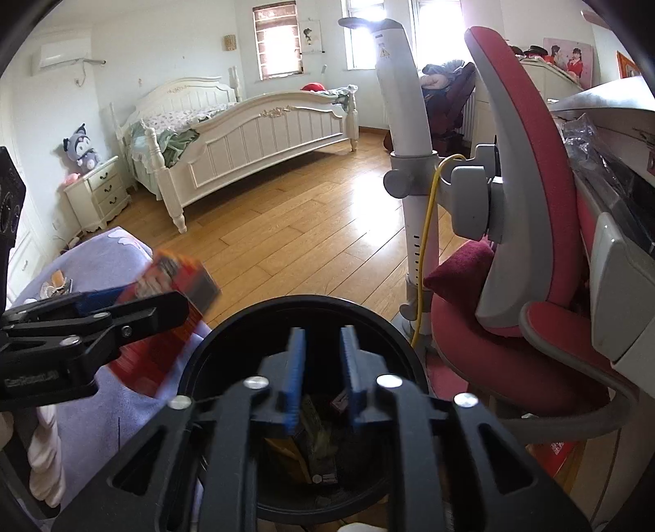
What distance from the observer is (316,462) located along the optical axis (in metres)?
0.367

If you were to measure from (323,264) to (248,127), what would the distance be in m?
1.179

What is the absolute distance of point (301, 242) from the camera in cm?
122.6

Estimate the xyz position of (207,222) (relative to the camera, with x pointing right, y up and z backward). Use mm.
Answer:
(-748, 338, -1505)

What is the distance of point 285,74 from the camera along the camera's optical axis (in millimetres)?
2936

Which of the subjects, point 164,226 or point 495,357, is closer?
point 495,357

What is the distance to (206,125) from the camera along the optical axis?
125.2cm

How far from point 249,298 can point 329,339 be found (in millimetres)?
678

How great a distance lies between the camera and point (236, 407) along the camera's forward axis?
2.63 inches

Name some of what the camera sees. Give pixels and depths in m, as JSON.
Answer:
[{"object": "yellow wrapper", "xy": [293, 447], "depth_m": 0.383}]

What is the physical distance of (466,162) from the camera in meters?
0.390

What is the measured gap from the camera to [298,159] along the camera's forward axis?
89.79 inches

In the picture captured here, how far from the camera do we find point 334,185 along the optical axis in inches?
67.90

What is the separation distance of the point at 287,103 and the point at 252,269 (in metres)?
1.385

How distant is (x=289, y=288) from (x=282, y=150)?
1324mm

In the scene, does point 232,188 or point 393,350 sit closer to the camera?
point 393,350

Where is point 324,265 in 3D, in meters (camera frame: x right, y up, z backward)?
(0.011, 0.035, -1.082)

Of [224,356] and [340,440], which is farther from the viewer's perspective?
[340,440]
